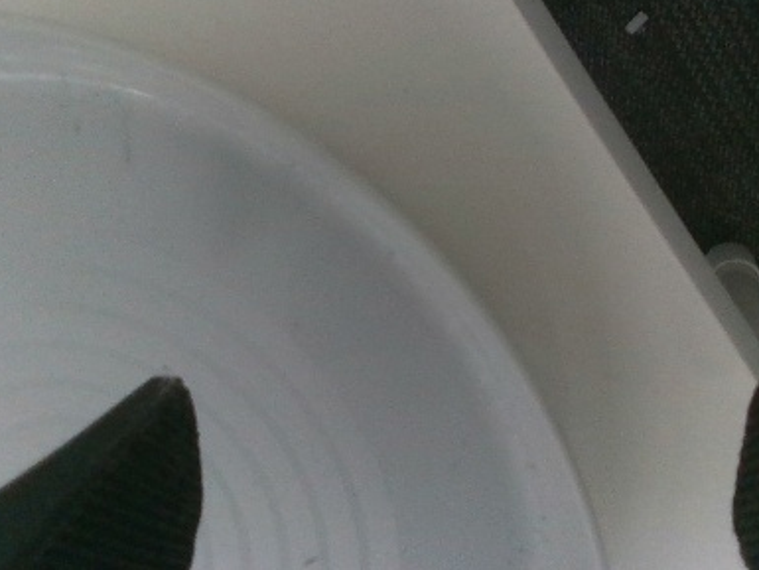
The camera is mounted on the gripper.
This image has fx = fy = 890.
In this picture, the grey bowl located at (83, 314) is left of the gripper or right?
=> left
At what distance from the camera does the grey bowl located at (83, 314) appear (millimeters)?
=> 158
